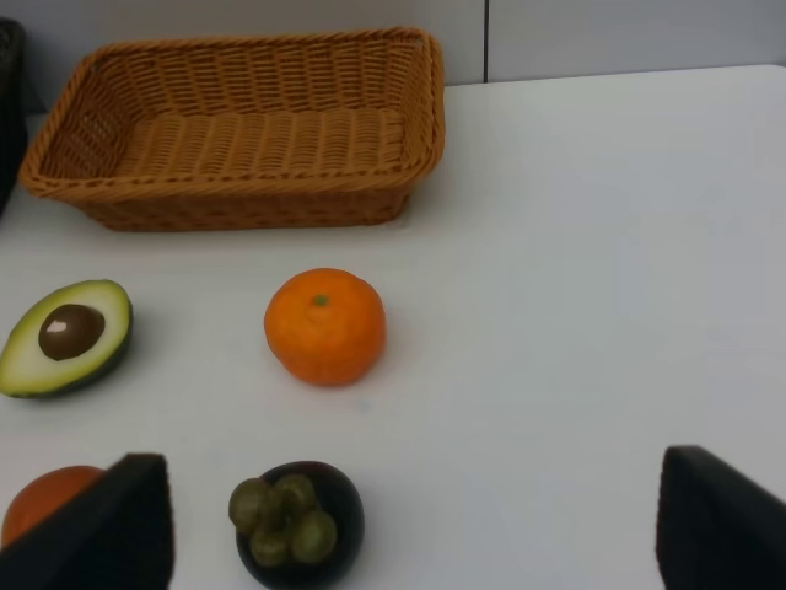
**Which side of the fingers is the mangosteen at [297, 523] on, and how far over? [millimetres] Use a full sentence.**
Compared with the fingertips, the mangosteen at [297, 523] sits off to the side by 47 millimetres left.

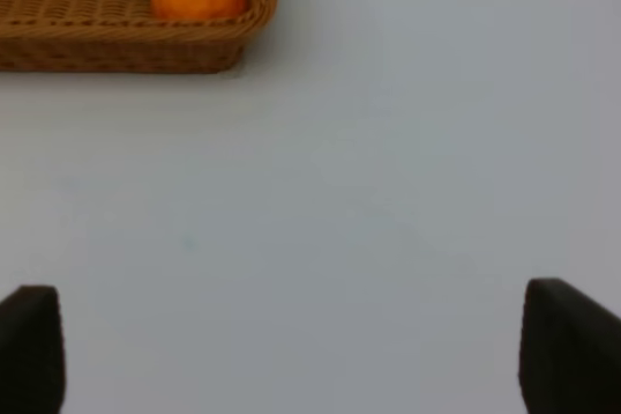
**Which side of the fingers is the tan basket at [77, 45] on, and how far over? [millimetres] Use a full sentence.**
Compared with the fingertips, the tan basket at [77, 45] sits off to the side by 147 millimetres left.

